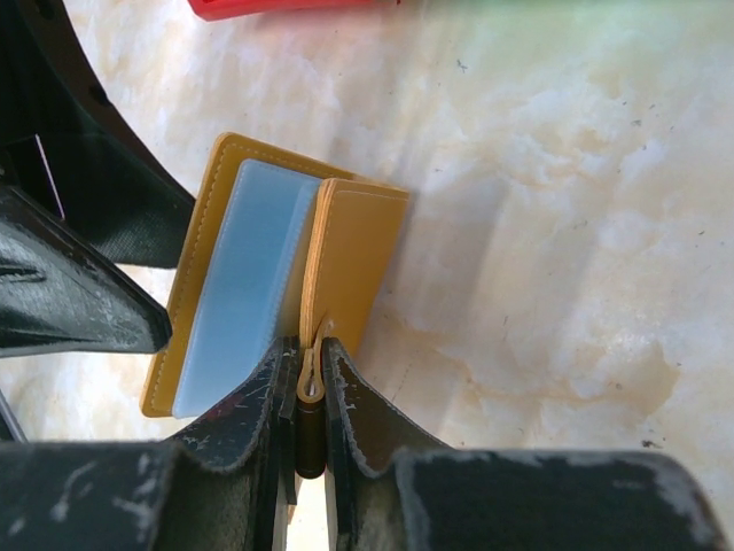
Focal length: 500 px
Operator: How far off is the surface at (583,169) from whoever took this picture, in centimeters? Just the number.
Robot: 16.4
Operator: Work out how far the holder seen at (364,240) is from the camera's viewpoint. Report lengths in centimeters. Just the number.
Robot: 16.3
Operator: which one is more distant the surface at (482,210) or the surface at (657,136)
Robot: surface at (482,210)
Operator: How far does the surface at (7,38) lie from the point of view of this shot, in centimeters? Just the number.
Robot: 15.3
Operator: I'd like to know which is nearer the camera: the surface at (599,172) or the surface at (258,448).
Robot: surface at (258,448)
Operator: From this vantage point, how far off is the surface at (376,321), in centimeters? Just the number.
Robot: 20.6
